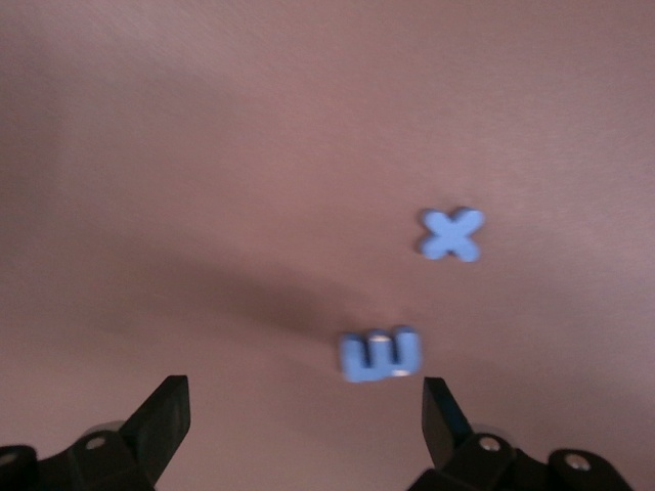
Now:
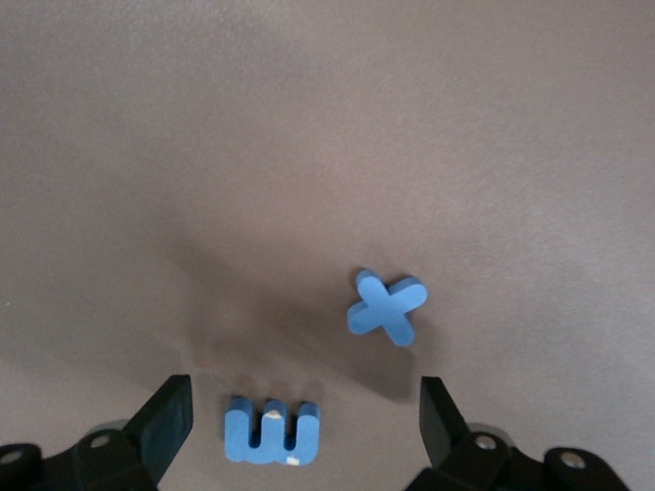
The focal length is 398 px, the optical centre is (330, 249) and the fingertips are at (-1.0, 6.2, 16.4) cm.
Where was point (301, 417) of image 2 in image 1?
[400, 337]
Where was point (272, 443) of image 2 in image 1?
[382, 361]
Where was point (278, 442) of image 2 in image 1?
[387, 360]
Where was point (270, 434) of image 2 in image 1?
[379, 354]
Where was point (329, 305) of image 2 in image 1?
[404, 241]
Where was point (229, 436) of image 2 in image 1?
[345, 363]
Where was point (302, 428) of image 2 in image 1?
[403, 345]
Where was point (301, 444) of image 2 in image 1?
[406, 358]
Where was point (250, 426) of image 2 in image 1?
[361, 351]
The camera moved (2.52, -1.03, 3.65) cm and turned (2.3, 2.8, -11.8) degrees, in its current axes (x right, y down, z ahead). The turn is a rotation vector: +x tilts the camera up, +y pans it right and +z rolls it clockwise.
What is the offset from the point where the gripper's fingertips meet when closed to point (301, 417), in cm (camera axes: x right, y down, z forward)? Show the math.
Same point in image 1: (400, 337)
Lens distortion: small
Corrected for the turn = (400, 337) rotated by (-2.3, -2.8, 11.8) degrees = (360, 364)
Shift in x = 360 - 301 = 59 px
Pixels from centre = 360 - 330 = 30 px
Depth = (focal length * move right - pixels from centre * move ahead) / shift = (398 * 2.52 - 30 * 3.65) / 59 = (1002.96 - 109.5) / 59 = 893.46 / 59 = 15.1 cm
Right of the camera = (x - centre x) * depth / focal length = (301 - 330) * 15.1 / 398 = -1.1 cm
Down from the camera = (y - centre y) * depth / focal length = (417 - 249) * 15.1 / 398 = 6.4 cm
Offset = (right, down, depth) - fingertips = (-1.1, 6.4, 15.1) - (-1.0, 6.2, 16.4) = (-0.1, 0.2, -1.3) cm
Between the fingers? yes
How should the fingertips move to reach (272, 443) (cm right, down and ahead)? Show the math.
Same point in image 1: (382, 361)
Lens distortion: small
Corrected for the turn = (382, 361) rotated by (-2.3, -2.8, 11.8) degrees = (337, 384)
Shift in x = 337 - 272 = 65 px
Pixels from centre = 337 - 330 = 7 px
Depth = (focal length * move right - pixels from centre * move ahead) / shift = (398 * 2.52 - 7 * 3.65) / 65 = (1002.96 - 25.55) / 65 = 977.41 / 65 = 15.0 cm
Right of the camera = (x - centre x) * depth / focal length = (272 - 330) * 15.0 / 398 = -2.2 cm
Down from the camera = (y - centre y) * depth / focal length = (443 - 249) * 15.0 / 398 = 7.3 cm
Offset = (right, down, depth) - fingertips = (-2.2, 7.3, 15.0) - (-1.0, 6.2, 16.4) = (-1.2, 1.1, -1.4) cm
Between the fingers? yes
